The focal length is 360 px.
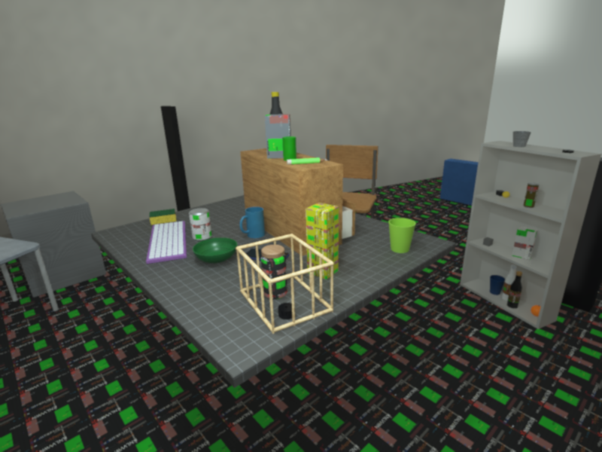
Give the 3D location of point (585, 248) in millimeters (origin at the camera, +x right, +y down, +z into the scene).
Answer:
(1633, 127, 2073)

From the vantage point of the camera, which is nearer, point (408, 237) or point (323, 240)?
point (323, 240)

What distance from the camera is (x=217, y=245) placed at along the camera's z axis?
4.223 ft

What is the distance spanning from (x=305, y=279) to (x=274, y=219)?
13.93 inches

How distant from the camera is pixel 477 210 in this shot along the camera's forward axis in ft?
7.51

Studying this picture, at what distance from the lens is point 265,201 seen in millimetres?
1406

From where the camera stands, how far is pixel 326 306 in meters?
0.94

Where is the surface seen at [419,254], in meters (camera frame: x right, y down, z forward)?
(0.403, 0.096, 1.228)

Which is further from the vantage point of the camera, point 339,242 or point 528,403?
point 528,403

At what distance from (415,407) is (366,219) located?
32.88 inches

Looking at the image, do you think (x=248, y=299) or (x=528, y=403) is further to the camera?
(x=528, y=403)

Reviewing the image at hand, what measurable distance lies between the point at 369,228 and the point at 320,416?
0.82 m

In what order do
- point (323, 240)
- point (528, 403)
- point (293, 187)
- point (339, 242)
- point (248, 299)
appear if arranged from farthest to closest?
point (528, 403) → point (339, 242) → point (293, 187) → point (323, 240) → point (248, 299)

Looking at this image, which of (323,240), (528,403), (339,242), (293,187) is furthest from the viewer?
(528,403)

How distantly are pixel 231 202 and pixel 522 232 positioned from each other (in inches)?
64.74

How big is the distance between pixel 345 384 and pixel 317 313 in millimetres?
949

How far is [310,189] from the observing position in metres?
1.18

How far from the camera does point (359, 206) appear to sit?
8.798 feet

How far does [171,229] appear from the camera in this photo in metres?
1.47

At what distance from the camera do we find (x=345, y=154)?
114.57 inches

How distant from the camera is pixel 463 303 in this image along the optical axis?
2.27 meters

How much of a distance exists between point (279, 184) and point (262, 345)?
2.019 ft

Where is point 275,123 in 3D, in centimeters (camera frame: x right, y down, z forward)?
(-9.4, -36.9, 130.7)
